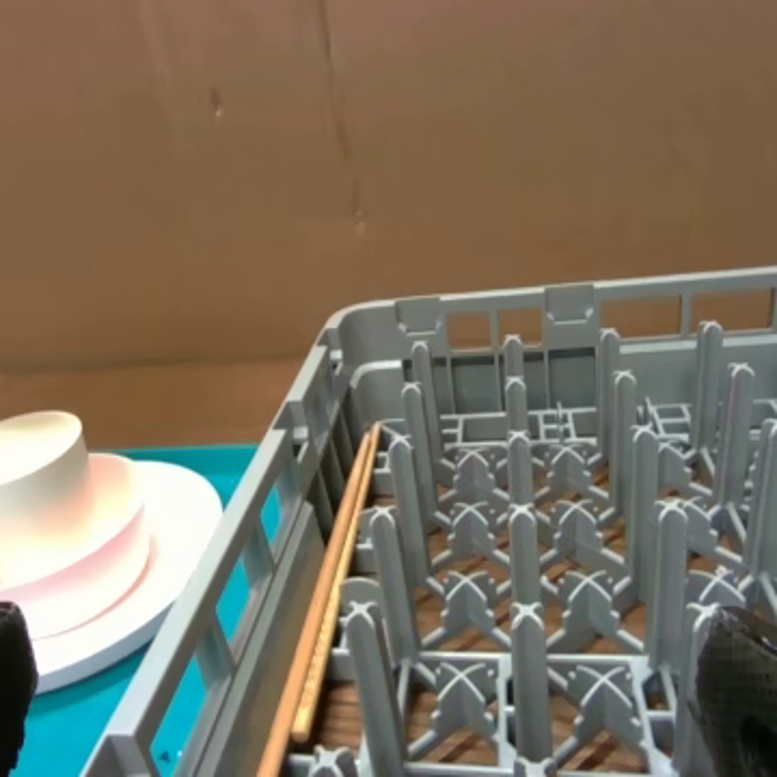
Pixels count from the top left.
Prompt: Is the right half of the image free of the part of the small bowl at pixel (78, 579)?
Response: Yes.

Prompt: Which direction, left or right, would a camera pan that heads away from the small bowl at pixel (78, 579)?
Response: Right.

